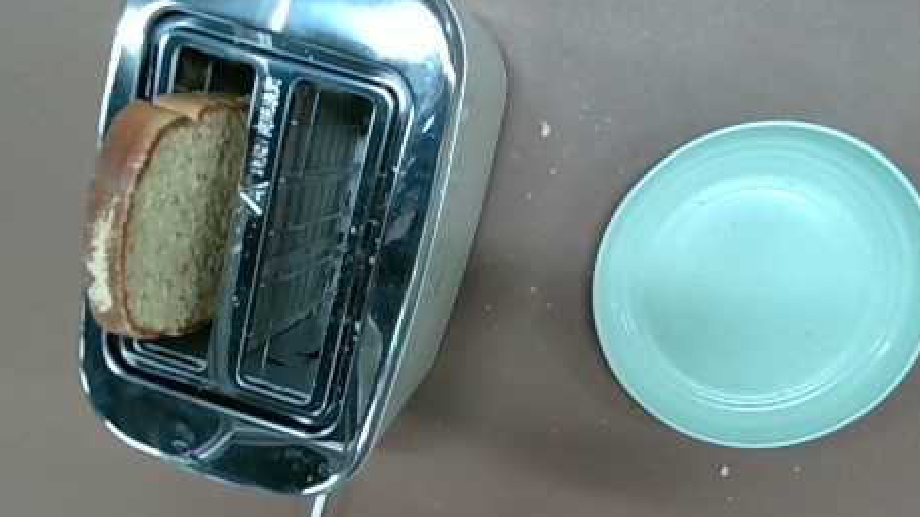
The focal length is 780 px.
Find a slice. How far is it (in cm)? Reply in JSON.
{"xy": [170, 164], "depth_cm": 31.1}
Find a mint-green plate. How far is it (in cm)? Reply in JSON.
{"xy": [765, 279], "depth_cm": 48.1}
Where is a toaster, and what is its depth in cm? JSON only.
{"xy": [372, 83], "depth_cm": 31.5}
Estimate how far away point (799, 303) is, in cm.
48.2
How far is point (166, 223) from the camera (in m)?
0.323
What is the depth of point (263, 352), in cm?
37.1
